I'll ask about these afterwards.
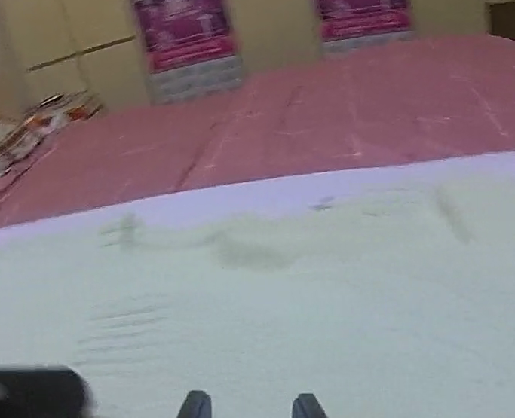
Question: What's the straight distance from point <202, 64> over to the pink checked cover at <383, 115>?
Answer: 1.33 m

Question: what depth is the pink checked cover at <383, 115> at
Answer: 1.35 m

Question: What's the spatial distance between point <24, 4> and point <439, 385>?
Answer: 2.63 m

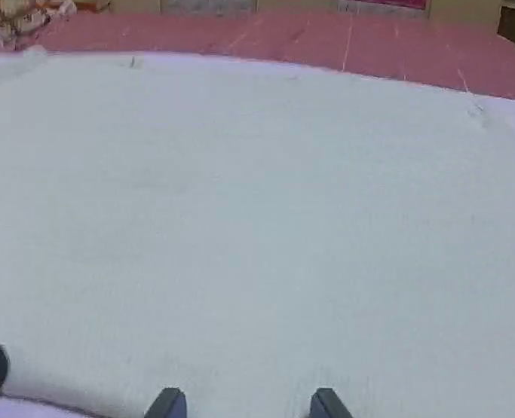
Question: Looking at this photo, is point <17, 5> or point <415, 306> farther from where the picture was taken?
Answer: point <17, 5>

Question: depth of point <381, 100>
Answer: 0.34 m

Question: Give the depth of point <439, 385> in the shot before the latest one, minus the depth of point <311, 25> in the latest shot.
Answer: -1.45 m

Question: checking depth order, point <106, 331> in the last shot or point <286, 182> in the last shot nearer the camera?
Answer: point <106, 331> in the last shot

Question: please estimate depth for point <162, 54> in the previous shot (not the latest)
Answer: 2.45 m

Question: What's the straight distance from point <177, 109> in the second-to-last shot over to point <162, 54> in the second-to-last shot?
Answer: 0.66 m

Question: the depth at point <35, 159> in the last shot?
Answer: 0.27 m

